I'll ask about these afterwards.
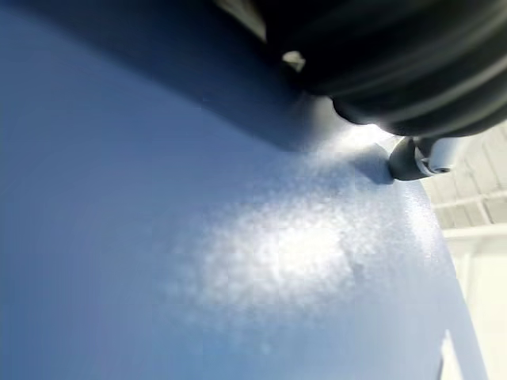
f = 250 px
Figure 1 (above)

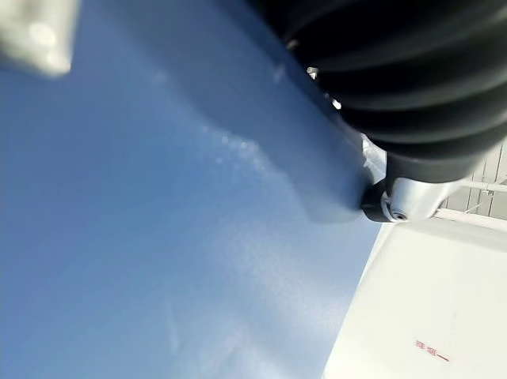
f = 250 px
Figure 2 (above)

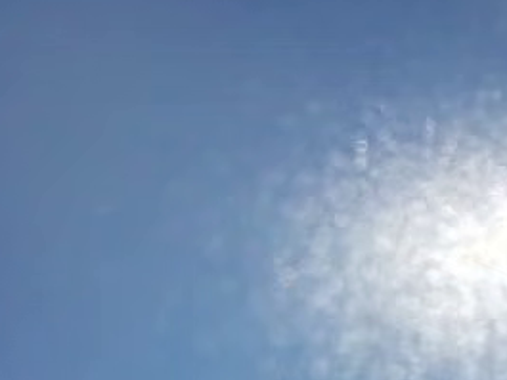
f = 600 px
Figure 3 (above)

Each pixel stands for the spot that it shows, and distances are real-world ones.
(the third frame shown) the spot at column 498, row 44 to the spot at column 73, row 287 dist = 5.0 cm
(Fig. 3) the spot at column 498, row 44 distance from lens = 6.5 cm
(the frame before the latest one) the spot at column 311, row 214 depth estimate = 9.6 cm
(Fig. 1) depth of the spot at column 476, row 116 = 5.4 cm
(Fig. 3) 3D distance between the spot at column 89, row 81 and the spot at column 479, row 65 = 3.9 cm
